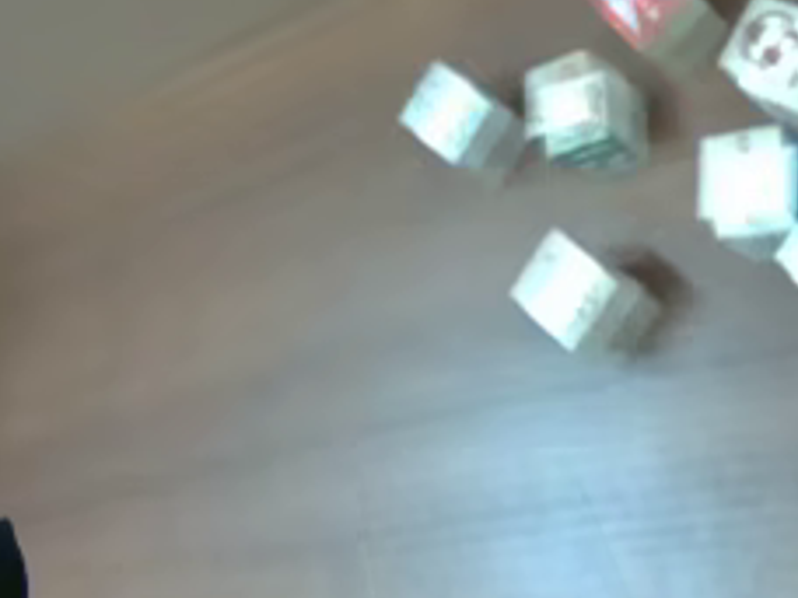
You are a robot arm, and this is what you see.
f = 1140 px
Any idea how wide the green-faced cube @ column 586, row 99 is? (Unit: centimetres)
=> ~4.5 cm
